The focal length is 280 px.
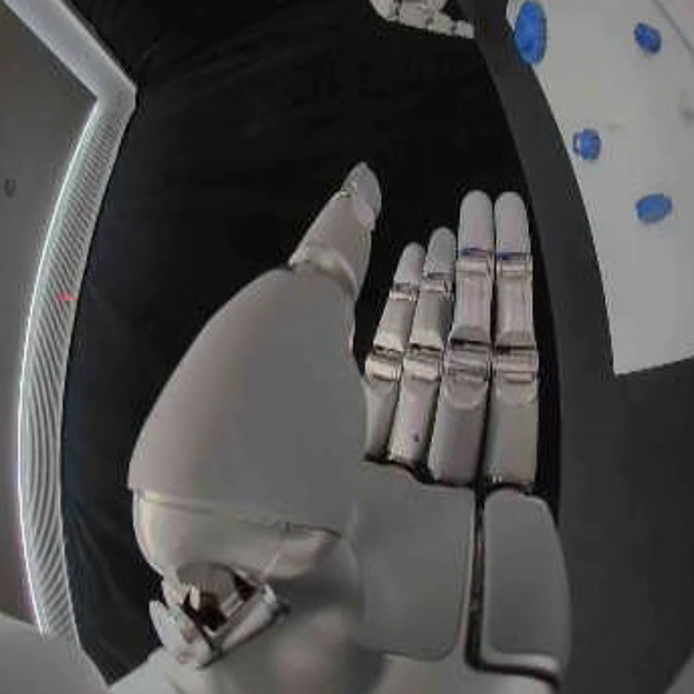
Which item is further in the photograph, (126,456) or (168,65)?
(168,65)

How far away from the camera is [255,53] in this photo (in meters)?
0.99

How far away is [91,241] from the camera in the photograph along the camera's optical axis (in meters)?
0.98

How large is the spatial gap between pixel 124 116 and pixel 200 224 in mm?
1153

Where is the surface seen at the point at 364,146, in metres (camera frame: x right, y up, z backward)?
(0.060, 0.499, -0.779)

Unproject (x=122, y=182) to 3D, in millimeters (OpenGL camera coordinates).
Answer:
(-1145, 640, -1023)

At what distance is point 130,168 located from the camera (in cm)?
103.0

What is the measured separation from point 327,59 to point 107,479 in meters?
1.56

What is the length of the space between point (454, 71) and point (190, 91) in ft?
4.19

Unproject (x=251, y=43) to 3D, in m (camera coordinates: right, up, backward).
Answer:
(-0.481, 1.235, -1.024)

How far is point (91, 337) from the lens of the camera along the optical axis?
0.86 m

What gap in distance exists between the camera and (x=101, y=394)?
80.2 centimetres

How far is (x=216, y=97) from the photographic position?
986 mm

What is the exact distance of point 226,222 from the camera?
2.733ft

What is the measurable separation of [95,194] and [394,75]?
1516 millimetres

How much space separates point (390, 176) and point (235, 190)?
530mm

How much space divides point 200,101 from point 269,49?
394 mm

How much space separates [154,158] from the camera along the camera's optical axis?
3.271 feet

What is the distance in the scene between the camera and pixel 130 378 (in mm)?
794

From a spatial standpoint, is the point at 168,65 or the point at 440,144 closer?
the point at 440,144
